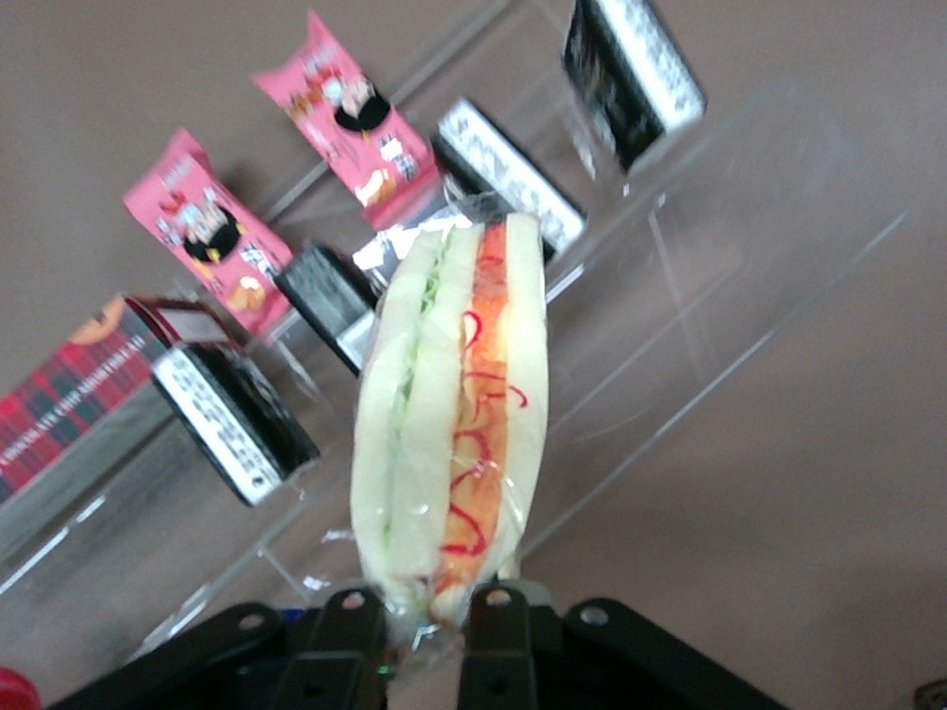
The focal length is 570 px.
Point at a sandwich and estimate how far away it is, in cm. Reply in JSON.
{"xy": [452, 416], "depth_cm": 12.9}
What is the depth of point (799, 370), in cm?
37.6
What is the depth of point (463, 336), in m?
0.139
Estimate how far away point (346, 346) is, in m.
0.239
